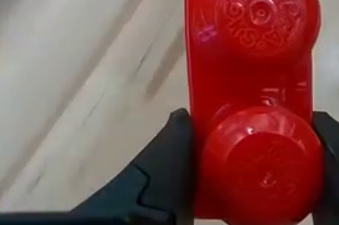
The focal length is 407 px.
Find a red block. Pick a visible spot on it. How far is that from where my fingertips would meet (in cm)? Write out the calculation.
Where the fingertips would meet: at (246, 135), depth ≈ 11.0 cm
Red block: at (253, 91), depth ≈ 9.4 cm
Ahead = object depth - fingertip depth = 9.4 - 11.0 = -1.6 cm
Right of the fingertips ≈ 0.0 cm
Down from the fingertips ≈ -1.3 cm
Distance = sqrt(ahead^2 + right^2 + down^2) = sqrt((-1.6)^2 + 0.0^2 + (-1.3)^2) = 2.1 cm
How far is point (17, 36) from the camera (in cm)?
27.3
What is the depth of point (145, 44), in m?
0.268
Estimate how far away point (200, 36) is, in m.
0.094
